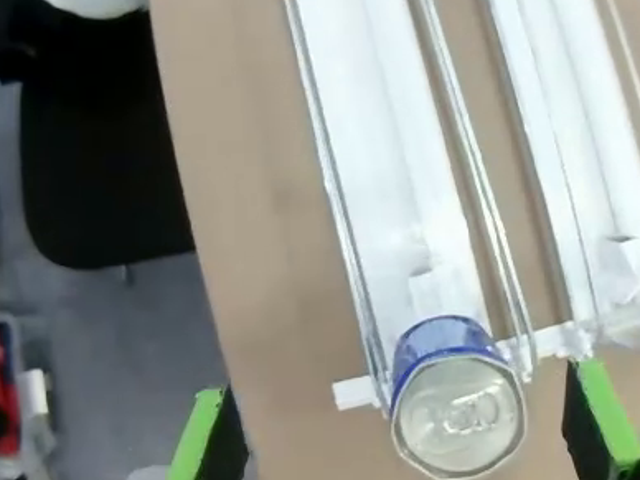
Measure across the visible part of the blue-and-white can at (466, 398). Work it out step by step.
Physical span: about 5.0 cm
Edges: (390, 398), (523, 398)
Apparent span = 523 - 390 = 133 px
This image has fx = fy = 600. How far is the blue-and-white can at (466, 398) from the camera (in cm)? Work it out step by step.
Distance = focal length * physical span / apparent span = 600 * 5.0 / 133 = 22.6 cm
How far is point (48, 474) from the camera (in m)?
1.243
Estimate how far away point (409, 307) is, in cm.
34.5
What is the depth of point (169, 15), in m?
0.363
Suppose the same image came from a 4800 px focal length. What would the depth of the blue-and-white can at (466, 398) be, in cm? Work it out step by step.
Distance = focal length * physical span / apparent span = 4800 * 5.0 / 133 = 180.5 cm
